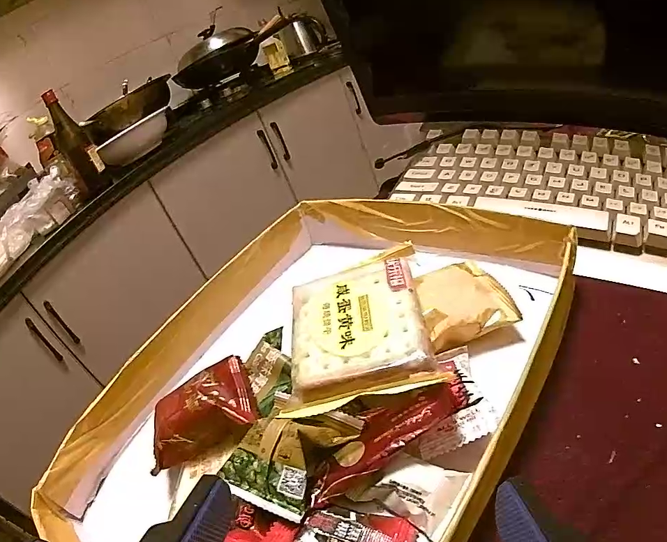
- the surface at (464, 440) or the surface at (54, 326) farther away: The surface at (54, 326)
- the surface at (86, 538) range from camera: 0.199 m
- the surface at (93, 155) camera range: 0.823 m
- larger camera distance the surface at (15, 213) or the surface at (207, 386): The surface at (15, 213)
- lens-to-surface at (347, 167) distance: 1.444 m
